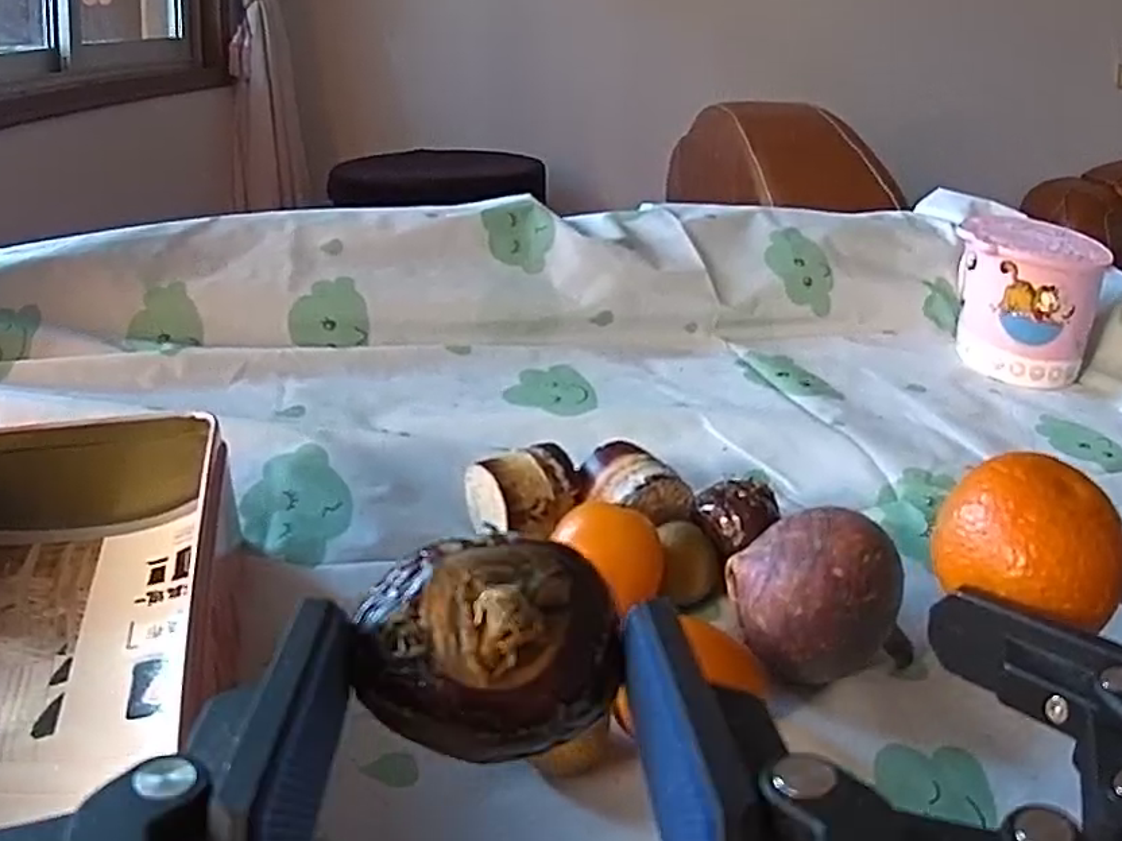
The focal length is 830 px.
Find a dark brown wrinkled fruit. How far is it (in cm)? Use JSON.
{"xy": [490, 643], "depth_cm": 10.7}
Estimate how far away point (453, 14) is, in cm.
234.2
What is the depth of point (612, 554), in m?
0.224
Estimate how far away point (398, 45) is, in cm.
239.9
